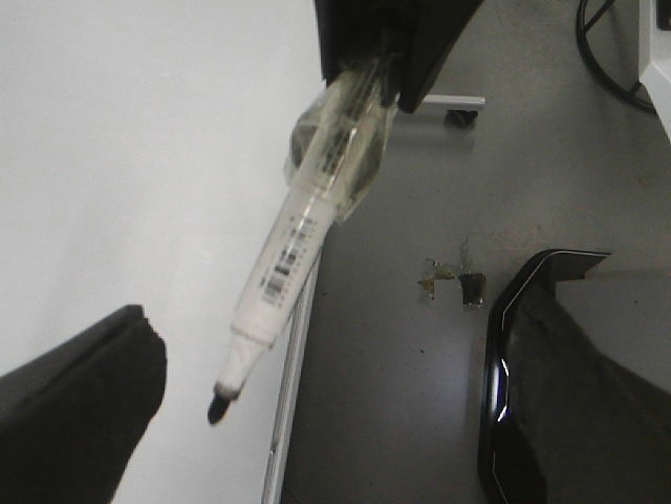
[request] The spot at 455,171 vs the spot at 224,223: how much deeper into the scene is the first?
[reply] around 0.758 m
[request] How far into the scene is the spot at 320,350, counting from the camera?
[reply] around 1.063 m
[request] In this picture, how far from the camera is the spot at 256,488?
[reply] around 0.388 m
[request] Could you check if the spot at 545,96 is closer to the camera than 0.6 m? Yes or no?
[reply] no
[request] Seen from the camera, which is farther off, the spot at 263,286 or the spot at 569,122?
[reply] the spot at 569,122
